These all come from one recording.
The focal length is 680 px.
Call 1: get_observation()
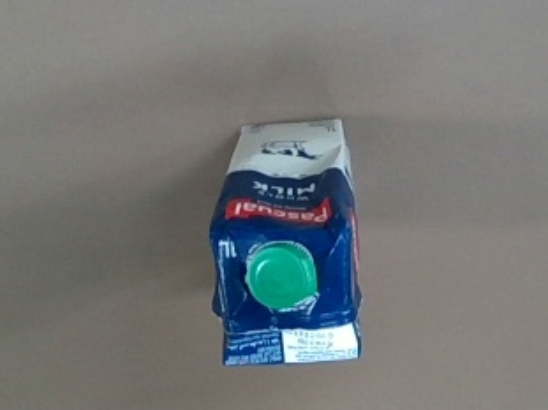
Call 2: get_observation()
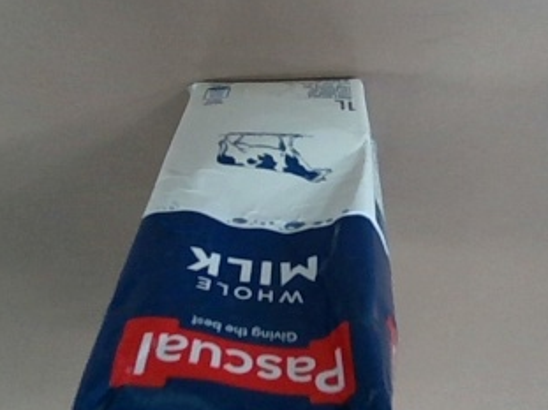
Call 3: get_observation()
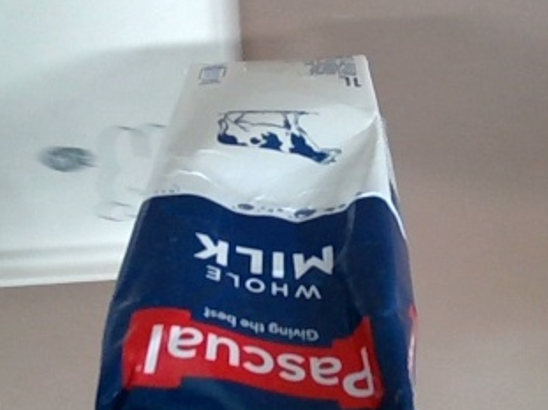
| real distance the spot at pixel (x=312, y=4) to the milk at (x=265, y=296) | 277 mm |
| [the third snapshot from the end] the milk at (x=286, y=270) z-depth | 320 mm |
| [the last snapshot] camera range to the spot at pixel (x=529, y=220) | 445 mm |
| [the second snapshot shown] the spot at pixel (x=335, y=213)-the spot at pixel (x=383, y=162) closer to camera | the spot at pixel (x=335, y=213) |
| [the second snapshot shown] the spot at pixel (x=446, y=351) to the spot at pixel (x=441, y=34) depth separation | 82 mm |
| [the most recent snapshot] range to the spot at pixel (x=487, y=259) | 459 mm |
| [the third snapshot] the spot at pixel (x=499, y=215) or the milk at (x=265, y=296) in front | the milk at (x=265, y=296) |
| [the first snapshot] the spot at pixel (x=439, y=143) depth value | 503 mm |
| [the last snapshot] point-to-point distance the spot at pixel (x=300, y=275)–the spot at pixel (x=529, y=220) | 352 mm |
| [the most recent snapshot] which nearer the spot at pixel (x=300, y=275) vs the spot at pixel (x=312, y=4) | the spot at pixel (x=300, y=275) |
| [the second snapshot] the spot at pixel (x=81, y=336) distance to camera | 370 mm |
